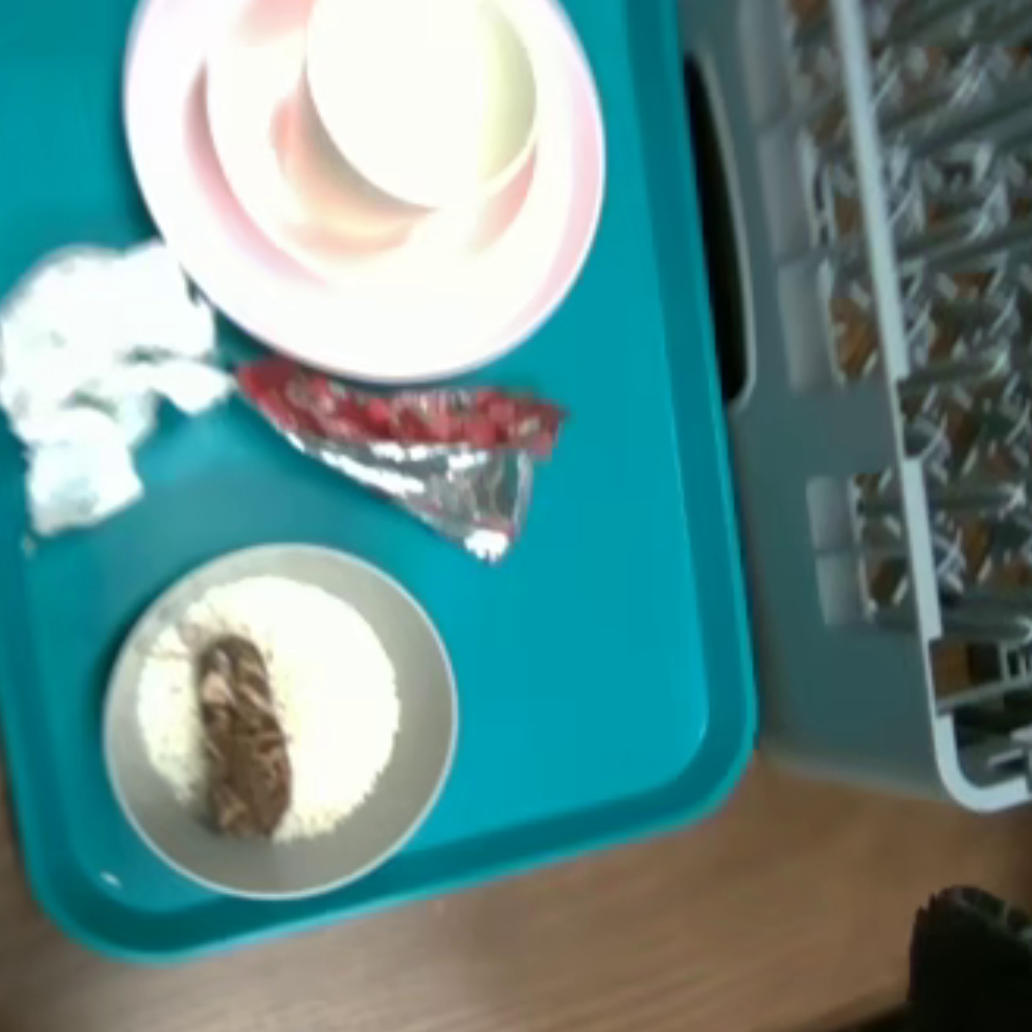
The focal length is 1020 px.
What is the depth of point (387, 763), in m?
0.384
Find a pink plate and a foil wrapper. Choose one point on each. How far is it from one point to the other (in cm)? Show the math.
Pink plate: at (421, 327), depth ~ 38.2 cm
Foil wrapper: at (443, 450), depth ~ 37.6 cm
Difference across the image ~ 4.7 cm
Depth difference = 38.2 - 37.6 = 0.6 cm
Distance = sqrt(difference across the image**2 + depth difference**2) = sqrt(4.7**2 + 0.6**2) = 4.7 cm
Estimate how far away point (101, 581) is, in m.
0.368
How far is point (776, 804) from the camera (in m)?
0.467
